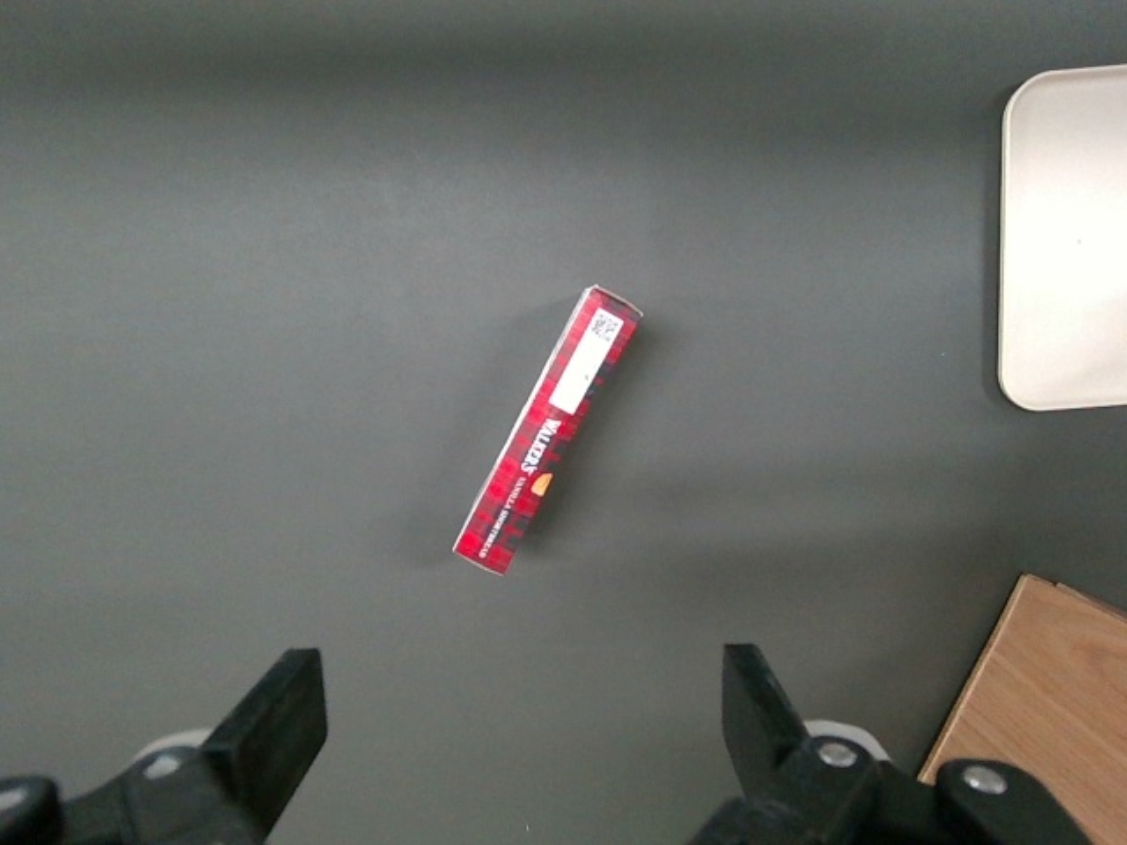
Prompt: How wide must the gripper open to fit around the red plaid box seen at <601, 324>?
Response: In reality, the red plaid box seen at <601, 324> is 39 millimeters wide.

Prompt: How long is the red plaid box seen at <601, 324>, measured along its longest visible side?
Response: End to end, the red plaid box seen at <601, 324> spans about 217 millimeters.

